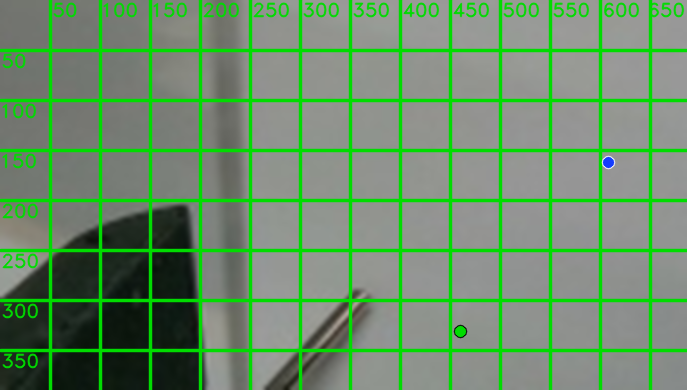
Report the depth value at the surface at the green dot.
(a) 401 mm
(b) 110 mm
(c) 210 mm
(c)
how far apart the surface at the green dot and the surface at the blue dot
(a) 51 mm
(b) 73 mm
(b)
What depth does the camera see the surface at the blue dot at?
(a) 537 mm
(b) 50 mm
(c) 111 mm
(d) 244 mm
(d)
